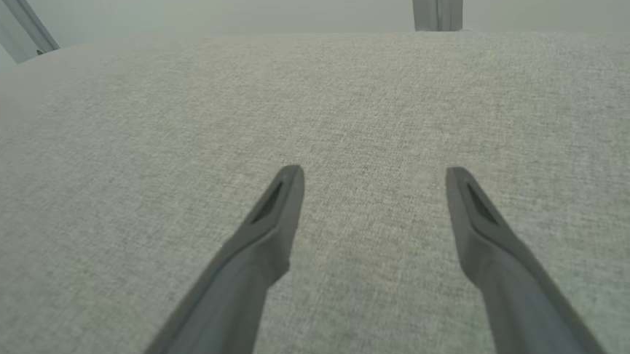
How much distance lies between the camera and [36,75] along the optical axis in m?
0.390

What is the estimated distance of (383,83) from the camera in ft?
0.665

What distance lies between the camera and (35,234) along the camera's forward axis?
7.28 inches

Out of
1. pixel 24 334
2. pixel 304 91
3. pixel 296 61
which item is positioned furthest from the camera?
pixel 296 61

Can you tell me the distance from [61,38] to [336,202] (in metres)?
1.125

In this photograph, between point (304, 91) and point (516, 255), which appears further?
point (304, 91)

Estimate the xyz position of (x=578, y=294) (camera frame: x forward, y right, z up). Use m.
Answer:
(0.096, 0.075, -0.034)

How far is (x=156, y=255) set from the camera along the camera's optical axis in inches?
6.01

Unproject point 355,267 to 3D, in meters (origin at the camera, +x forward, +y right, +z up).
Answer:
(0.122, 0.014, -0.030)

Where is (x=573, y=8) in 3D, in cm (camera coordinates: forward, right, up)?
(41.9, 34.5, 22.6)

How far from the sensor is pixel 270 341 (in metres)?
0.114

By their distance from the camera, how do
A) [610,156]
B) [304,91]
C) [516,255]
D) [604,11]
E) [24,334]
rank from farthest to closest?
[604,11] > [304,91] > [24,334] > [610,156] > [516,255]

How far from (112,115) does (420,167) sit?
217 mm

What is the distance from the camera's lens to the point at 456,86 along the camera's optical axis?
0.607 ft

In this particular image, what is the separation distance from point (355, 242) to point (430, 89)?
0.103 meters

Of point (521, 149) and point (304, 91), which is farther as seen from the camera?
point (304, 91)

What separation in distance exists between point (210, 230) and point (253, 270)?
8.1 cm

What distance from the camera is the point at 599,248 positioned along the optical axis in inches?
4.03

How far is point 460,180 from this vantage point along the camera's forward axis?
94mm

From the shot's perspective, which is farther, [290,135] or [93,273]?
[290,135]

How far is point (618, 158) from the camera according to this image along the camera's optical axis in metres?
0.123

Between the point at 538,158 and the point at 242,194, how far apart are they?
125mm

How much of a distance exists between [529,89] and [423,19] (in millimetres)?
421
